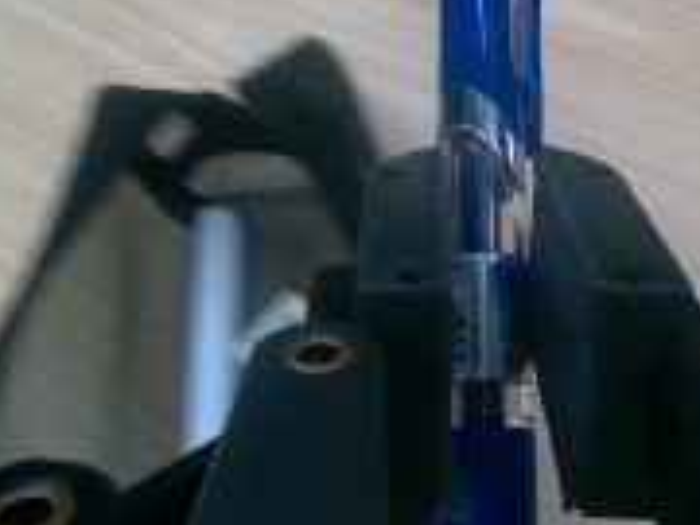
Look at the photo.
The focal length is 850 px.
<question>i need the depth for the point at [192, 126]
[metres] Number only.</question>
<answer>0.226</answer>
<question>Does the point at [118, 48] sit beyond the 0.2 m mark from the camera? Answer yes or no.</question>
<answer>Yes</answer>
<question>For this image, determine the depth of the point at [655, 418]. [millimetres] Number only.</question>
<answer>77</answer>
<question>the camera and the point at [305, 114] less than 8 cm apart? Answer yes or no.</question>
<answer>No</answer>
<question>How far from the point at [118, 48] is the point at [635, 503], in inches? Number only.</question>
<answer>10.4</answer>
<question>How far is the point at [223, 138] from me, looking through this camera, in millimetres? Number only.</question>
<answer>234</answer>
